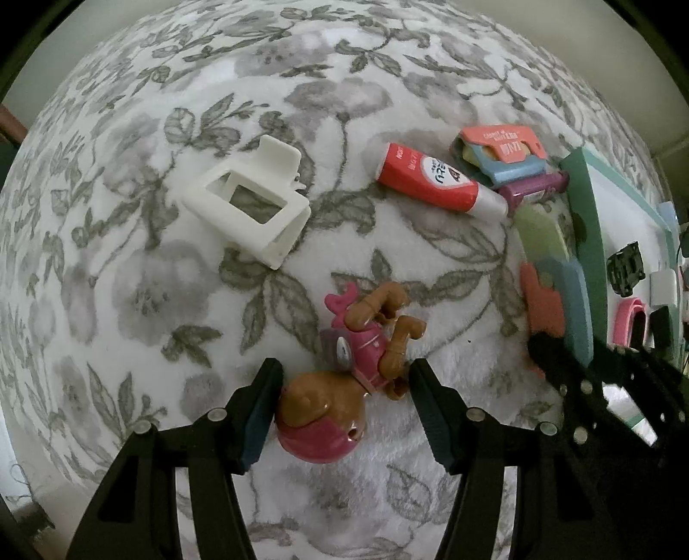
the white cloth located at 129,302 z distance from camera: 12.0 centimeters
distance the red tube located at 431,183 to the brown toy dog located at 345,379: 9.9 centimeters
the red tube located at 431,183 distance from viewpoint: 11.7 centimeters
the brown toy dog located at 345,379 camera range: 10.0 centimeters
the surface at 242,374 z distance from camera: 12.1 centimeters
